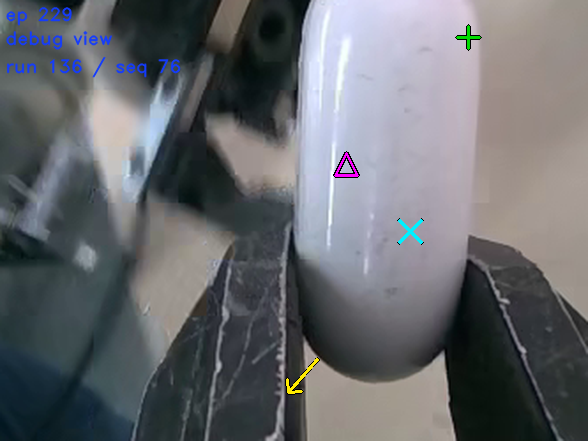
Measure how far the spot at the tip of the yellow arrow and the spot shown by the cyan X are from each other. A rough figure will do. ~1 inch
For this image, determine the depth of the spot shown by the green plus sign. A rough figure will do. ~3 inches
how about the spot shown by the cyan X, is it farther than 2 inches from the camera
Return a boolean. True
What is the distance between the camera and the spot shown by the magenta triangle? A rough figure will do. ~3 inches
